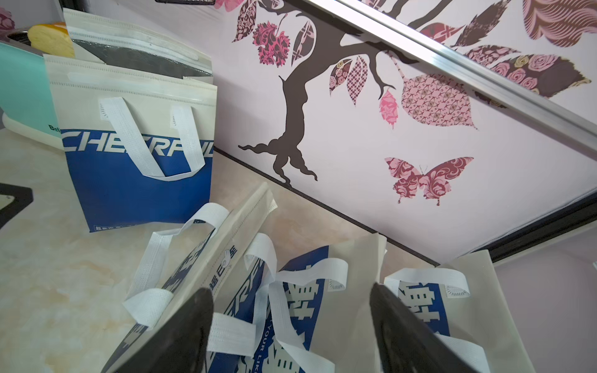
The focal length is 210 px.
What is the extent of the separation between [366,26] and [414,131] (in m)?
0.23

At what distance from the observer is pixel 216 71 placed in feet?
1.72

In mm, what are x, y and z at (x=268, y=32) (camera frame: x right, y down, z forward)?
(-48, -286, 438)

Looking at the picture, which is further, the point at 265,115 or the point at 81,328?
the point at 265,115

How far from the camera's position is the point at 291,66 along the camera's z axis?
46.3 centimetres

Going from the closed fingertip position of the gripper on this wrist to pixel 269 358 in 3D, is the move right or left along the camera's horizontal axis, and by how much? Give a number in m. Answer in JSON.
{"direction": "left", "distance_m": 0.028}

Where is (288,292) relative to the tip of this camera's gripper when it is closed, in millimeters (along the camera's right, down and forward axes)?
(-5, 102, 206)

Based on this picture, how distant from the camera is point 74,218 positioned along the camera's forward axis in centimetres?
39.5

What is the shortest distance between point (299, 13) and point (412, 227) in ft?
1.98

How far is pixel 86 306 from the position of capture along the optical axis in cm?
32.8

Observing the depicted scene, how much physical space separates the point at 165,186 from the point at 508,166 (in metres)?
0.69

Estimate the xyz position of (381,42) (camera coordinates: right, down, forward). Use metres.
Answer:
(0.169, -0.238, 0.390)

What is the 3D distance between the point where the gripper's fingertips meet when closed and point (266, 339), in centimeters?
24.4

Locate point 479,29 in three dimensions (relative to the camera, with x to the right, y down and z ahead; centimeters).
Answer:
(30.9, -22.7, 34.0)

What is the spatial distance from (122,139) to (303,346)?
33.0 cm

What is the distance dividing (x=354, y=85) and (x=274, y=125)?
22.1 cm

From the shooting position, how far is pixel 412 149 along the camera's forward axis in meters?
0.49

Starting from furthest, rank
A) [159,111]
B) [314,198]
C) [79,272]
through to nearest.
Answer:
[314,198] > [79,272] > [159,111]

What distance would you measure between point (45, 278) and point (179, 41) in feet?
1.66

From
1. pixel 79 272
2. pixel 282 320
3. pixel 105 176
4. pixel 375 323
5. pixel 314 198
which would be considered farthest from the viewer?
pixel 314 198

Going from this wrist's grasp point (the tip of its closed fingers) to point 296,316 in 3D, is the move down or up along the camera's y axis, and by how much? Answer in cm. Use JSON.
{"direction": "down", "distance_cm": 11.1}

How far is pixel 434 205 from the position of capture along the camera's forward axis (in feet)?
1.84

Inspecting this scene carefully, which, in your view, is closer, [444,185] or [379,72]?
[379,72]

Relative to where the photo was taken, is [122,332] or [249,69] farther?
[249,69]

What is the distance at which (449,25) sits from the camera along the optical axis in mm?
348

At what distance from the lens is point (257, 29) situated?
44.1 centimetres

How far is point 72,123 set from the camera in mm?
257
